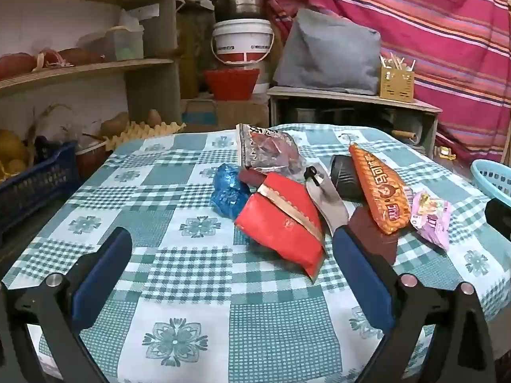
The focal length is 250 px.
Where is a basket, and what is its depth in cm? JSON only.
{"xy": [37, 189], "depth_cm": 39.7}
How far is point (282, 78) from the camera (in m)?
1.122
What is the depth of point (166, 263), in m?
0.224
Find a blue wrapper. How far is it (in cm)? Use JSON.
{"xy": [229, 197], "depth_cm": 28.8}
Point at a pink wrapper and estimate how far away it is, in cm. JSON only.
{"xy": [430, 213], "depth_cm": 22.7}
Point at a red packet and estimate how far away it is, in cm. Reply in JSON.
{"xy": [280, 216], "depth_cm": 21.4}
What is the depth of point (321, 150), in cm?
50.0
